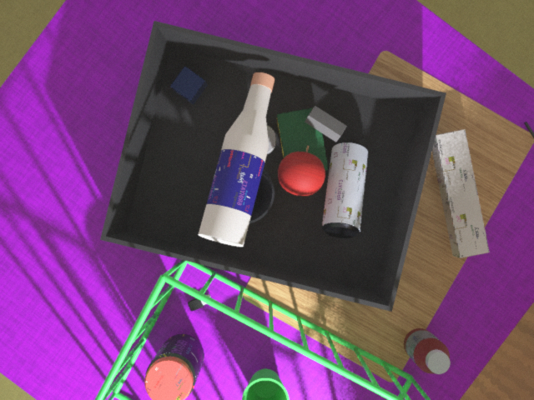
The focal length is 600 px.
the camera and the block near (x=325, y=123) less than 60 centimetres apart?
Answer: no
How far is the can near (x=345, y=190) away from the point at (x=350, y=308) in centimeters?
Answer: 19.9 centimetres
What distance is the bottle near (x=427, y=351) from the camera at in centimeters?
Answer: 83.8 centimetres
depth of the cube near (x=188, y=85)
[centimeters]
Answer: 88.3 centimetres
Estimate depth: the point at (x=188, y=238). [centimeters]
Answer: 92.2 centimetres
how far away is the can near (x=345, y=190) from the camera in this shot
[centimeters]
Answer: 84.4 centimetres
